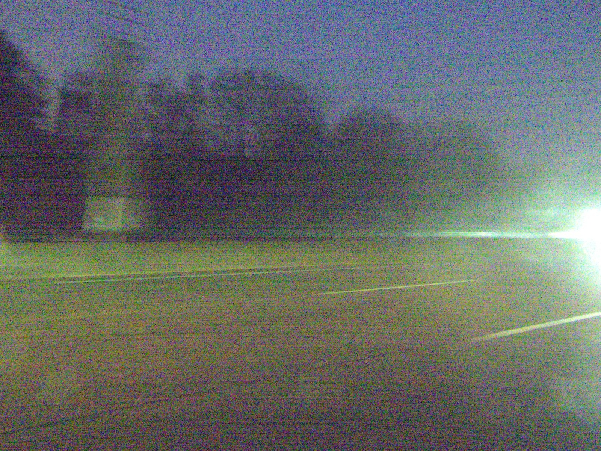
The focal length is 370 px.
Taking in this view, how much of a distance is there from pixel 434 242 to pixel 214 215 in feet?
90.8

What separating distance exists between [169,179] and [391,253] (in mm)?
32427

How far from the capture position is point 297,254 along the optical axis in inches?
561

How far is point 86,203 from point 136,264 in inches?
935

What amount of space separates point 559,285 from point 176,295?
9817 mm

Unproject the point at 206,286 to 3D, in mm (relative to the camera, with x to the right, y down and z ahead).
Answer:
(-2256, 1416, 8738)

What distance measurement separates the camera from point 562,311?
23.3ft

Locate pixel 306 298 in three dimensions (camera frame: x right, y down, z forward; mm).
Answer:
(112, 1455, 7720)

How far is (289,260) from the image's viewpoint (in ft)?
45.8

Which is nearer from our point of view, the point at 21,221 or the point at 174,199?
the point at 21,221

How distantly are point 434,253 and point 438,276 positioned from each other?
7940 millimetres

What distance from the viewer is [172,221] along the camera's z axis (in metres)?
37.5

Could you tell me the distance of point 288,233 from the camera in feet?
53.3

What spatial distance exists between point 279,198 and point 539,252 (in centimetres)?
3175

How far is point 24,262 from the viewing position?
31.4 ft

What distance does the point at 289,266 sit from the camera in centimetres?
1377

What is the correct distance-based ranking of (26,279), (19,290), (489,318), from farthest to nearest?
(26,279)
(19,290)
(489,318)

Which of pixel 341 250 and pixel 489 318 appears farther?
pixel 341 250

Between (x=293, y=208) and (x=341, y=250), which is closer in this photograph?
(x=341, y=250)

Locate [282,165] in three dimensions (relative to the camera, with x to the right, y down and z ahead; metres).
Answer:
(-3.24, -10.07, 64.85)

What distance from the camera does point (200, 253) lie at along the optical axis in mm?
12219

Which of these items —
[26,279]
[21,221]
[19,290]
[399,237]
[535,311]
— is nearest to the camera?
[535,311]

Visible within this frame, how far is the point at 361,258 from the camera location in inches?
628
